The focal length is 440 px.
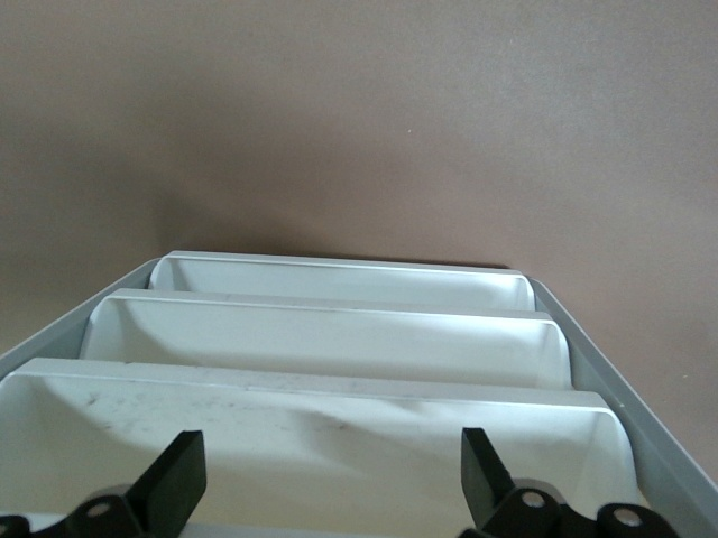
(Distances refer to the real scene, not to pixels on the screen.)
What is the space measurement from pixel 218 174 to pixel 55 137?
0.372 ft

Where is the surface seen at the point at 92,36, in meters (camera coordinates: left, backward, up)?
(0.169, -0.269, 0.148)

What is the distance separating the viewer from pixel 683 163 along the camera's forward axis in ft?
0.924

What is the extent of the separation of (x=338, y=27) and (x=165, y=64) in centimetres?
11.2

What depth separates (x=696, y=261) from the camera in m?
0.306

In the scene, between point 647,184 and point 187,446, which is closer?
point 187,446

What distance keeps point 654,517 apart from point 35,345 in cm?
24.6

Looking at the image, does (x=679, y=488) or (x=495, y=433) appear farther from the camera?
(x=495, y=433)

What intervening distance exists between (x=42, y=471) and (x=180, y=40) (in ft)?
0.808

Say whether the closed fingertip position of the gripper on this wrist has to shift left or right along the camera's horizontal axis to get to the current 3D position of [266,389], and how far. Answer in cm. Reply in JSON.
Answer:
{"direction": "left", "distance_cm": 2.9}

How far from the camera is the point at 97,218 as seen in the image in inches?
12.42

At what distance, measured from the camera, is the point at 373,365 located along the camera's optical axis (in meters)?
0.243

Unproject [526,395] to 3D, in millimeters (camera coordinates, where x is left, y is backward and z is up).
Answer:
(-66, -174, -49)

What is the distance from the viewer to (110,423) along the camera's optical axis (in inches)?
7.50

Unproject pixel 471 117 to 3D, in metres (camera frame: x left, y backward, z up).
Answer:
(-0.070, -0.277, 0.100)

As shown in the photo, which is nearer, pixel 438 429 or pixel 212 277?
pixel 438 429

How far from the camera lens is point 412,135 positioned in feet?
0.929

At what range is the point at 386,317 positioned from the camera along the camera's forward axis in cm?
23.6

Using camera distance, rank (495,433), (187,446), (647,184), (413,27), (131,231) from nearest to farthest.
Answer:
(187,446) → (495,433) → (413,27) → (647,184) → (131,231)

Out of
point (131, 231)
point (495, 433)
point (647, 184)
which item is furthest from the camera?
point (131, 231)

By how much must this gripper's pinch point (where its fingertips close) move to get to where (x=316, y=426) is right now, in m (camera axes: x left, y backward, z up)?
(0.009, -0.016, -0.001)

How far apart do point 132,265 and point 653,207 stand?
0.376 m

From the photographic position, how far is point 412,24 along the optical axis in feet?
0.848

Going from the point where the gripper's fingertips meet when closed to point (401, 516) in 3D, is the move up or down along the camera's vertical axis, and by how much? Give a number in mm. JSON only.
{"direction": "down", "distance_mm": 49}

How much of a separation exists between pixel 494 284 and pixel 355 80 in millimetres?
160

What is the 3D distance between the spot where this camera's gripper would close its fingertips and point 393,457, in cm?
3.4

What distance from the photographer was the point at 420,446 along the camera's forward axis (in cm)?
18.0
